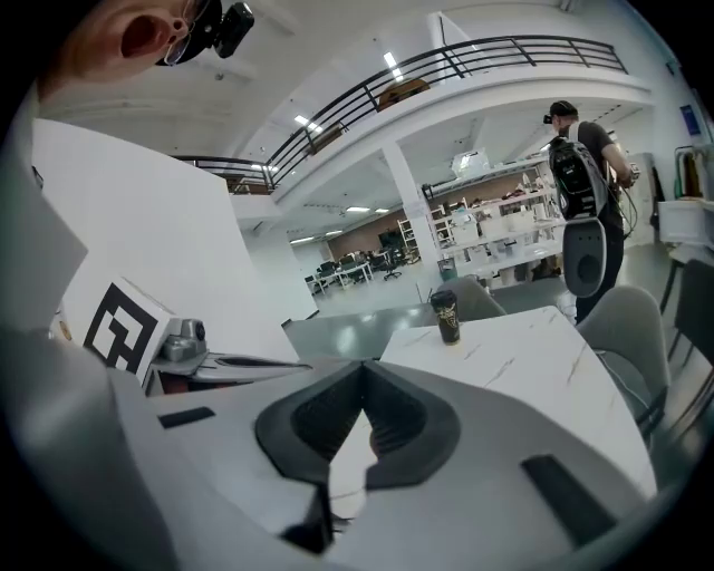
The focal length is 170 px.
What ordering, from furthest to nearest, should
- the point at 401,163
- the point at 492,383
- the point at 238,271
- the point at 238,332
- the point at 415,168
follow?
the point at 415,168
the point at 401,163
the point at 238,271
the point at 238,332
the point at 492,383

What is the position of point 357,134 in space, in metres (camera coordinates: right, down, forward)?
(-0.057, -2.009, 1.877)

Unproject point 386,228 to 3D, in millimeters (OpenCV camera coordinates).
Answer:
(905, -1925, 5931)

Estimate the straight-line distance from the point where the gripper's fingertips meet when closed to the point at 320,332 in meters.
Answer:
3.05

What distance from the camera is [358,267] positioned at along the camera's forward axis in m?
5.92

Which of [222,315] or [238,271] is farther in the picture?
[238,271]

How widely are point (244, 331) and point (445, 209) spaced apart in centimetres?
246.1

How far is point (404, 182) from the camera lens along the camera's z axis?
200.8 cm

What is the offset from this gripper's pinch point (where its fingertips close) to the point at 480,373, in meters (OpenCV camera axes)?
(0.342, 0.208, 0.276)

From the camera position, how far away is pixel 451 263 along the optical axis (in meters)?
1.98

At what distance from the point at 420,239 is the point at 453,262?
53.6 cm

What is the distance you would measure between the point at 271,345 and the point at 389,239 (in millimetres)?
5596

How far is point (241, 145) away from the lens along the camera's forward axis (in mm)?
3162

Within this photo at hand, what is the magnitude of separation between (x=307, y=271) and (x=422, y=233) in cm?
451.7

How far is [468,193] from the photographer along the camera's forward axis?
16.031 ft

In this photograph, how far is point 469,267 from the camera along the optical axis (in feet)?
7.42

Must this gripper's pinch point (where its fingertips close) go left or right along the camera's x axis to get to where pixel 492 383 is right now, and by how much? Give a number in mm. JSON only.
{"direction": "right", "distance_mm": 349}

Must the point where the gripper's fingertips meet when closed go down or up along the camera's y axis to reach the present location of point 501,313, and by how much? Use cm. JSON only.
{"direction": "down", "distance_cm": 11.8}

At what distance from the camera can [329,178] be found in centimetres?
237.8

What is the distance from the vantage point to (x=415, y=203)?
2.03m

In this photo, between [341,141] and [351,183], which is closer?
[341,141]

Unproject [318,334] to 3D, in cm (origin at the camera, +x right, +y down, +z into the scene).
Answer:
(-77.7, 95.8, 290.6)

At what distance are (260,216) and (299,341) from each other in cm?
237.5

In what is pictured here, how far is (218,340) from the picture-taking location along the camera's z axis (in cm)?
69.6

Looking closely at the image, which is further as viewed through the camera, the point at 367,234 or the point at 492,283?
the point at 367,234

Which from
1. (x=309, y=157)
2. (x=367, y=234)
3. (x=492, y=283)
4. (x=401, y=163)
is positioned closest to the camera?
(x=401, y=163)

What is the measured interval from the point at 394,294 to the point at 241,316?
362.5cm
